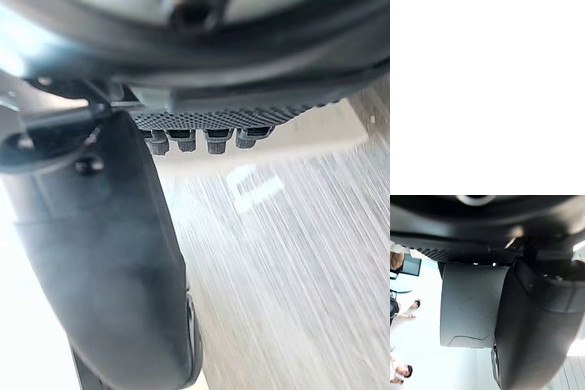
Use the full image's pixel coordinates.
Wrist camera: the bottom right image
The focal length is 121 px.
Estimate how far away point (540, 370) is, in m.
0.054
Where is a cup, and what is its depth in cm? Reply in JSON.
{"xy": [471, 305], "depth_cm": 7.6}
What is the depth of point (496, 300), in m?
0.074
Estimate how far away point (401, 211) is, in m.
0.037
